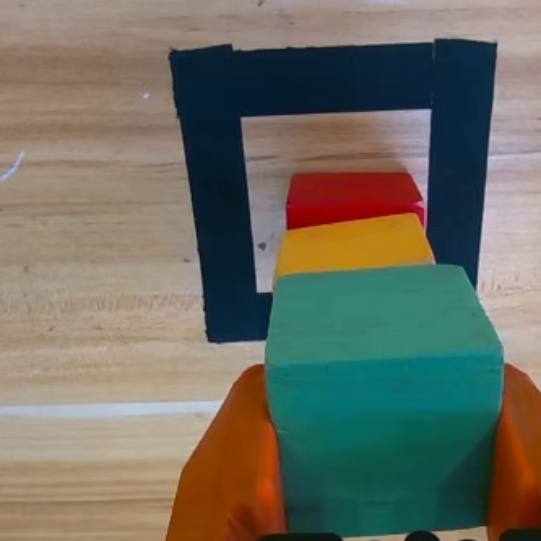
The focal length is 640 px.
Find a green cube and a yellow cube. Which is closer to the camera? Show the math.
Green cube: at (382, 356), depth: about 10.7 cm
Yellow cube: at (379, 242), depth: about 15.9 cm
Depths: 10.7 < 15.9
Answer: green cube
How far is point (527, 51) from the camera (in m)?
0.20
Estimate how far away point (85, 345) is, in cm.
24.7
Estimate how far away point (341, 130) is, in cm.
21.1
